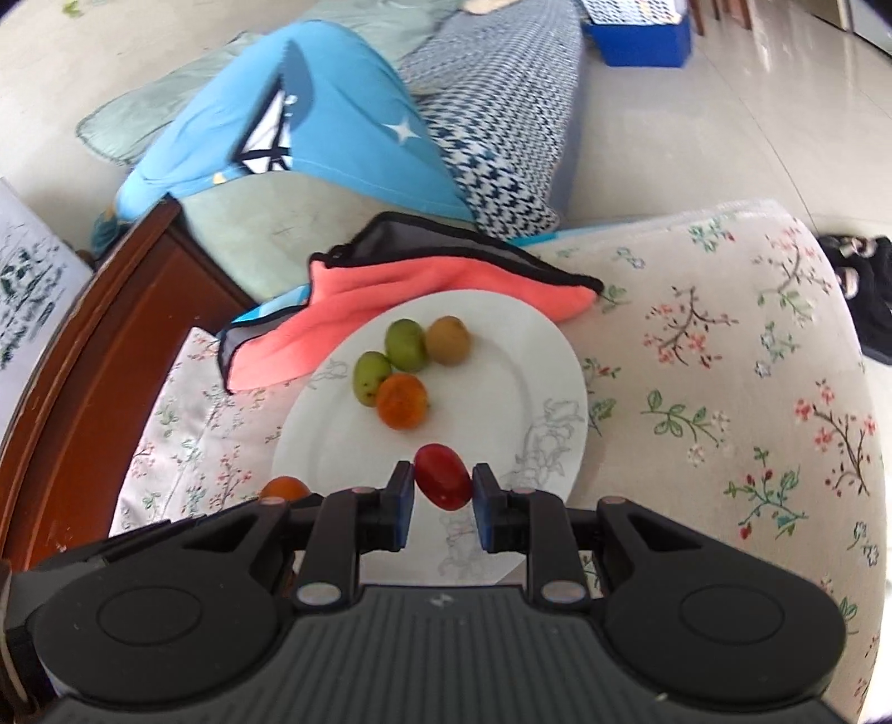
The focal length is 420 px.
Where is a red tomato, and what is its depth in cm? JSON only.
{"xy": [444, 483], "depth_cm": 14.2}
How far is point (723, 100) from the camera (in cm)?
80.6
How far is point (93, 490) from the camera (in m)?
0.30
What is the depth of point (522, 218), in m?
0.44
